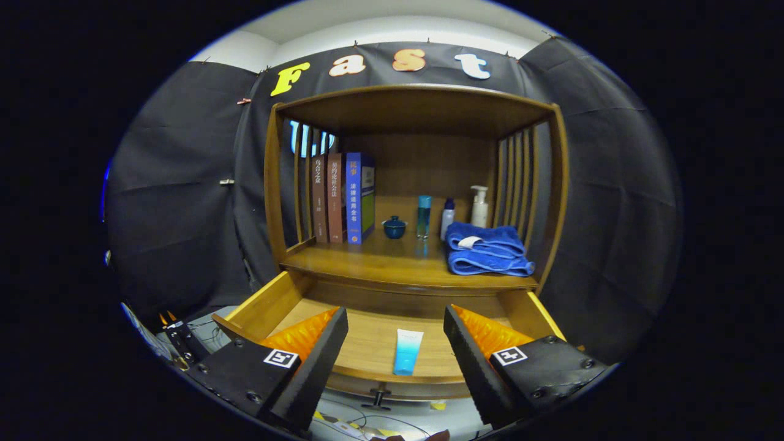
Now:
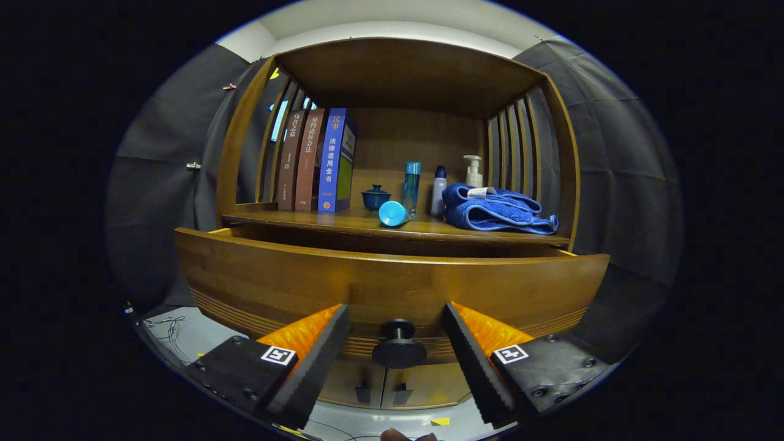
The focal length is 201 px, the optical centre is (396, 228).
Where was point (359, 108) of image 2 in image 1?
[375, 135]
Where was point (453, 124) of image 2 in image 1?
[465, 147]
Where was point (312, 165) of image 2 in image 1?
[339, 207]
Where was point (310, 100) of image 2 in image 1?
[327, 134]
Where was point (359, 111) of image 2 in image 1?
[376, 139]
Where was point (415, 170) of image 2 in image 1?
[426, 204]
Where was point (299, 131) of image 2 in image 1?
[323, 177]
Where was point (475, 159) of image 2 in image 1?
[481, 190]
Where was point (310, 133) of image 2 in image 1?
[333, 179]
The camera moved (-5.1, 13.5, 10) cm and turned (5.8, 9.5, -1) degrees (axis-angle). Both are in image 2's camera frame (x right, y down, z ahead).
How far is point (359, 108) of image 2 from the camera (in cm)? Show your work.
In image 1: (375, 135)
Lens distortion: too large to triangulate
Estimated depth ≈ 50.6 cm
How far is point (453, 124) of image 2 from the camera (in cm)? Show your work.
In image 1: (465, 147)
Lens distortion: too large to triangulate
Estimated depth ≈ 51.8 cm
